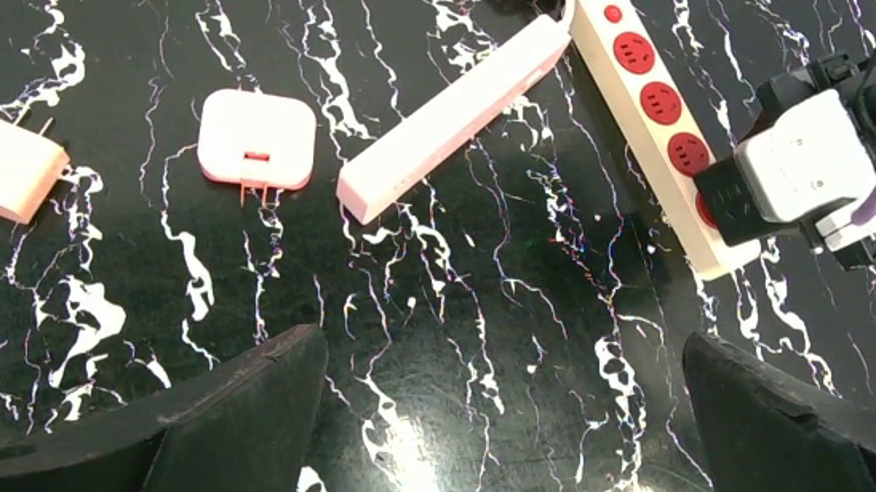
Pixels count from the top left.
Operator: Answer right or left: where is the white power strip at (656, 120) relative to the plug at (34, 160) in the photo?
Robot: Right
Operator: Does the pink square adapter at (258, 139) sit left of your fingertips? Write 1 for yes and 0 for no.
Robot: 1
Operator: In camera depth, does carrying the white power strip to the plug take it farther from the lens or closer to the lens?
Robot: Closer
